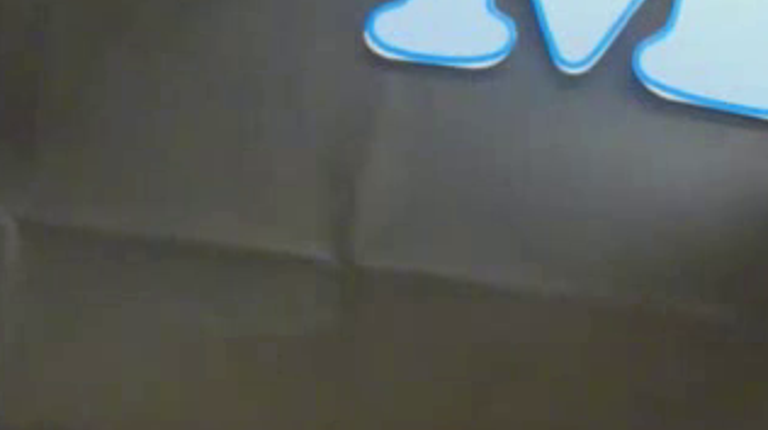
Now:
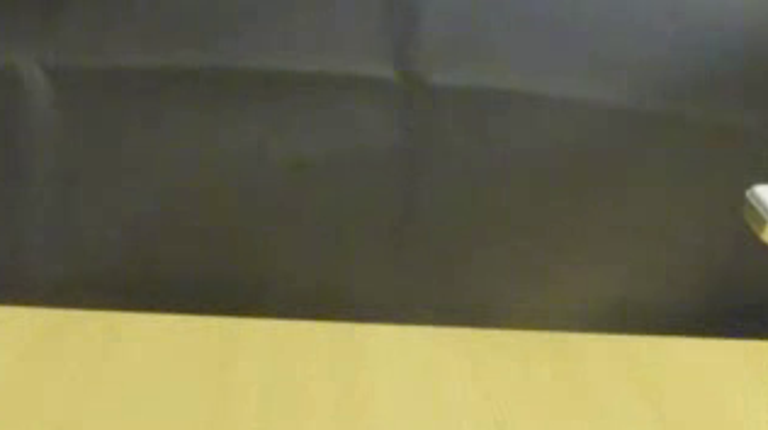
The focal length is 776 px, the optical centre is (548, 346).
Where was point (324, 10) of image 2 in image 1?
[268, 182]
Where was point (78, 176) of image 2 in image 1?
[35, 325]
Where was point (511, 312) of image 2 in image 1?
out of view
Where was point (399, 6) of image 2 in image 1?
[341, 181]
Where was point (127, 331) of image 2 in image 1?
out of view
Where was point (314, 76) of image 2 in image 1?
[257, 248]
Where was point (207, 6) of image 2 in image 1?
[160, 170]
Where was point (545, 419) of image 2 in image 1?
out of view
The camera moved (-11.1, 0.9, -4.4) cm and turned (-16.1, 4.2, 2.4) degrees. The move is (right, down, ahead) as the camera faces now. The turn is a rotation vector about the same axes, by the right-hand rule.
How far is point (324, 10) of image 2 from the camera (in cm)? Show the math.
Same point in image 1: (268, 182)
Lens distortion: too large to triangulate
Depth by eye ~ 61.0 cm
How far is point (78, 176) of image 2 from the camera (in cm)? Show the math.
Same point in image 1: (35, 325)
Lens distortion: too large to triangulate
Depth by eye ~ 62.2 cm
